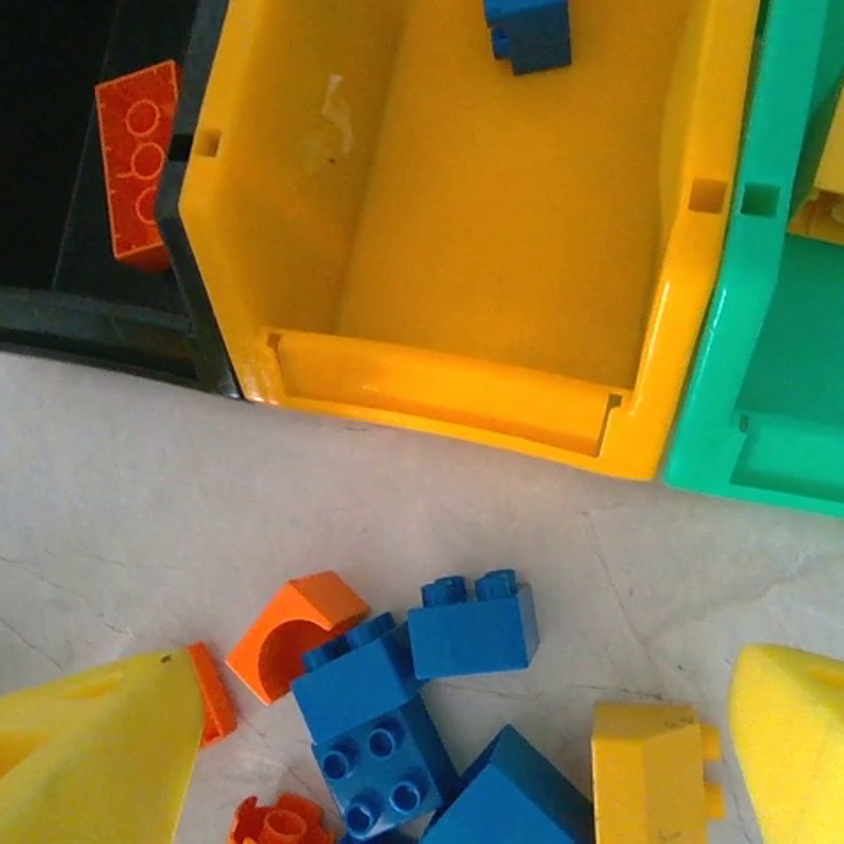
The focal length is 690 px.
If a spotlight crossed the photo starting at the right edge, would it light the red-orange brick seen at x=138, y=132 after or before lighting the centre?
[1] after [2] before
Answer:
1
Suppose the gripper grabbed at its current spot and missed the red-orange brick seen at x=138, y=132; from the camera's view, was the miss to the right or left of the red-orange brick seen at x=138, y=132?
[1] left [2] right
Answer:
2
